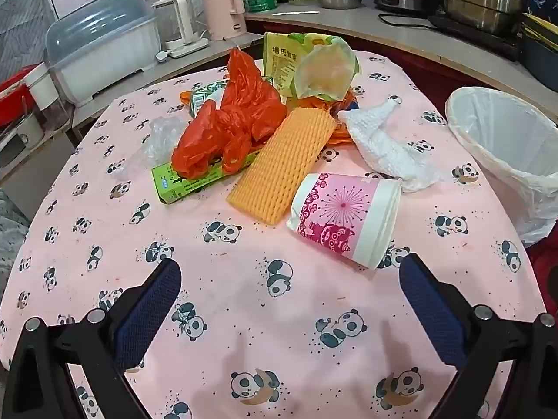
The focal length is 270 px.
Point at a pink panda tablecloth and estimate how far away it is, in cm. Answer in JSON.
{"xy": [244, 332], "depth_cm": 17.8}
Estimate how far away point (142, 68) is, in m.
0.746
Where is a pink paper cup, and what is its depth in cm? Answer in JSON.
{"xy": [344, 219], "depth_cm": 20.1}
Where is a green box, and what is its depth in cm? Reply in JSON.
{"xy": [183, 184], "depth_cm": 27.5}
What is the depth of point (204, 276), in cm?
21.6
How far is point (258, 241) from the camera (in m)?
0.237
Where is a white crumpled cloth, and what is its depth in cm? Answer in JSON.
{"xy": [387, 145], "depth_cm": 26.1}
